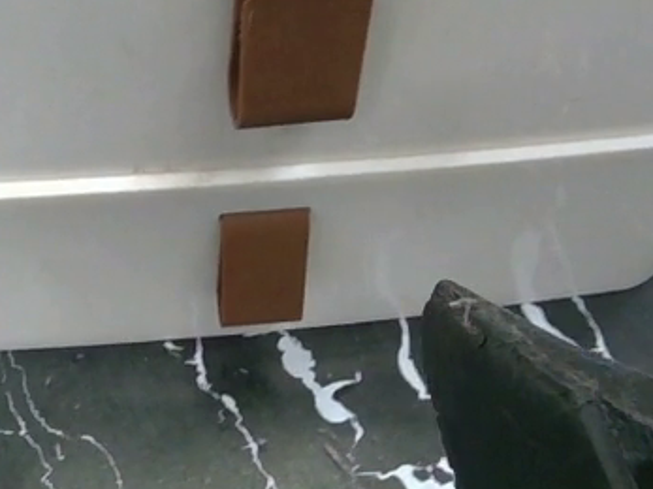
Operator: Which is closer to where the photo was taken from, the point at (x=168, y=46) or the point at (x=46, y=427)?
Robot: The point at (x=168, y=46).
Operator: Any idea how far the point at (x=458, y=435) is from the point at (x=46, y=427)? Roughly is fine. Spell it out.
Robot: Twelve centimetres.
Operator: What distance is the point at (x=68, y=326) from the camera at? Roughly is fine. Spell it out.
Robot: Twenty-one centimetres.
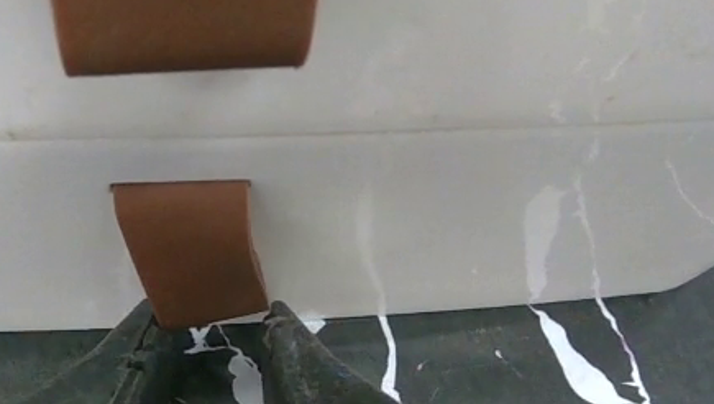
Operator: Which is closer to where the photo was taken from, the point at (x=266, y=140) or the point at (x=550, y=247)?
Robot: The point at (x=266, y=140).
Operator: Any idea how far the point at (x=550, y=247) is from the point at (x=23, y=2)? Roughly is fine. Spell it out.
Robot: Eleven centimetres.
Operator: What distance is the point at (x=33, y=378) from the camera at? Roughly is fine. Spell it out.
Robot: Fourteen centimetres.
